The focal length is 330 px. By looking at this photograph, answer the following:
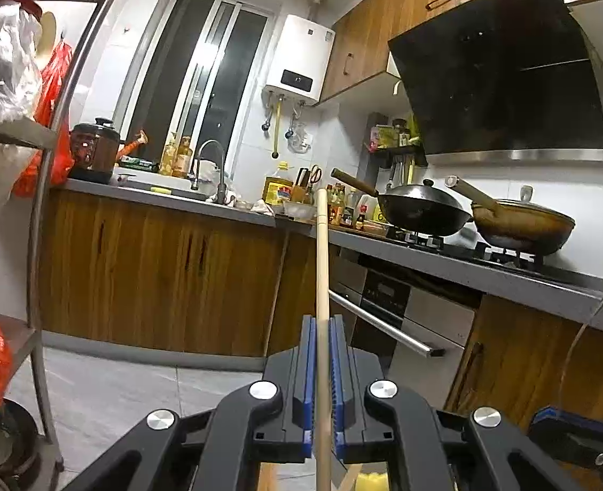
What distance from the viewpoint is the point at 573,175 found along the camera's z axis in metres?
0.799

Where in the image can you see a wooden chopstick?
[322, 270]

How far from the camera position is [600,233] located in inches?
27.38

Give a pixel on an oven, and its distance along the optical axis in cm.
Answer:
(409, 319), 71.2 cm

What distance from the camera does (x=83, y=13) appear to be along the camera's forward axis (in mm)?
974

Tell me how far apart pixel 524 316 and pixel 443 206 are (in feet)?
2.026

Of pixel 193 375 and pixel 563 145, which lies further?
pixel 193 375

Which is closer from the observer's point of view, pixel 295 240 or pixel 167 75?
pixel 295 240

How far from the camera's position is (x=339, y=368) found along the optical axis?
3.52 inches

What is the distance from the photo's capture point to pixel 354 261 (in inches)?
38.36

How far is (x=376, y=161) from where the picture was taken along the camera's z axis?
1.790m

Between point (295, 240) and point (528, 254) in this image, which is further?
point (295, 240)

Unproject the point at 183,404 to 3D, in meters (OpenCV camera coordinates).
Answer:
(-0.481, 0.634, 1.157)

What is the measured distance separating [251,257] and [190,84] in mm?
1245

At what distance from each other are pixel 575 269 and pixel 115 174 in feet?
6.903

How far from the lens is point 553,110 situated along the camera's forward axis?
758 mm

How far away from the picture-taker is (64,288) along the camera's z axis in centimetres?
116.1

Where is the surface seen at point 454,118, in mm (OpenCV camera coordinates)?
(616, -518, 1161)

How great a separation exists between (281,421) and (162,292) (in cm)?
141.0
